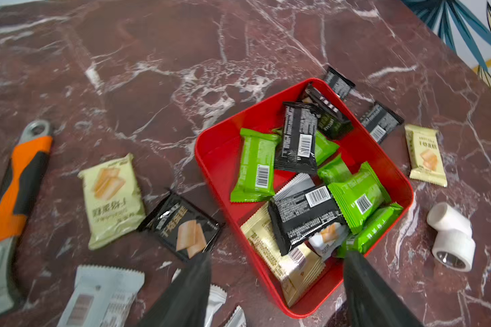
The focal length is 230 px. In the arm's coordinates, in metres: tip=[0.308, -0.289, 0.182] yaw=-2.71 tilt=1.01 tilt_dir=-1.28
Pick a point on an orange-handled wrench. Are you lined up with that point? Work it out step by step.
Orange-handled wrench: at (16, 184)
Spot straight below the gripper: (240, 268)
Gap right in the picture ≈ -0.222 m
Gap up in the picture ≈ 0.066 m
Picture right, in the arm's axes = (cos(yaw), sin(yaw)) = (cos(-2.71), sin(-2.71)) = (-0.908, -0.418)
Picture up, in the arm's axes = (-sin(yaw), cos(yaw)) = (0.418, -0.908)
Move = gap right × picture right + gap up × picture up = -0.222 × (-0.908, -0.418) + 0.066 × (0.418, -0.908) = (0.229, 0.033) m
Target = tip + move = (0.308, -0.289) + (0.229, 0.033) = (0.537, -0.256) m
Length of the move = √(0.229² + 0.033²) = 0.231 m
Lined up (within 0.02 m)? 0.231 ≥ 0.02, so no
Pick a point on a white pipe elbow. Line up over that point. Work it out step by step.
White pipe elbow: at (452, 235)
Spot straight below the gripper: (240, 268)
Gap right in the picture ≈ 0.247 m
Gap up in the picture ≈ 0.033 m
Picture right, in the arm's axes = (cos(yaw), sin(yaw)) = (cos(-2.71), sin(-2.71)) = (-0.908, -0.418)
Picture up, in the arm's axes = (-sin(yaw), cos(yaw)) = (0.418, -0.908)
Move = gap right × picture right + gap up × picture up = 0.247 × (-0.908, -0.418) + 0.033 × (0.418, -0.908) = (-0.210, -0.133) m
Target = tip + move = (0.308, -0.289) + (-0.210, -0.133) = (0.098, -0.422) m
Length of the move = √((-0.210)² + (-0.133)²) = 0.249 m
Lined up before moving (within 0.02 m)? 0.249 ≥ 0.02, so no
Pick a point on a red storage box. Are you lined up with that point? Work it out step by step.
Red storage box: at (214, 155)
Spot straight below the gripper: (240, 268)
Gap right in the picture ≈ -0.042 m
Gap up in the picture ≈ 0.115 m
Picture right, in the arm's axes = (cos(yaw), sin(yaw)) = (cos(-2.71), sin(-2.71)) = (-0.908, -0.418)
Picture up, in the arm's axes = (-sin(yaw), cos(yaw)) = (0.418, -0.908)
Move = gap right × picture right + gap up × picture up = -0.042 × (-0.908, -0.418) + 0.115 × (0.418, -0.908) = (0.086, -0.087) m
Target = tip + move = (0.308, -0.289) + (0.086, -0.087) = (0.394, -0.376) m
Length of the move = √(0.086² + (-0.087)²) = 0.122 m
Lined up (within 0.02 m)? 0.122 ≥ 0.02, so no
